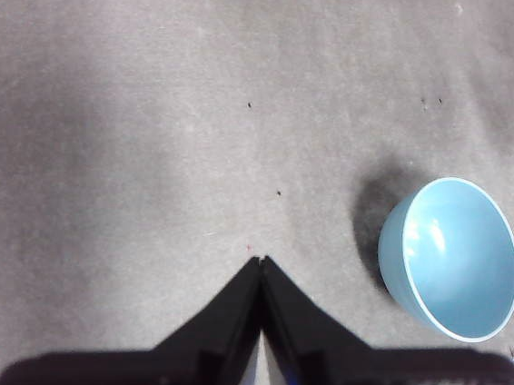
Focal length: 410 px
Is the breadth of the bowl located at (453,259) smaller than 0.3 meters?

yes

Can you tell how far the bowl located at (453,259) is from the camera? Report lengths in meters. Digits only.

0.367

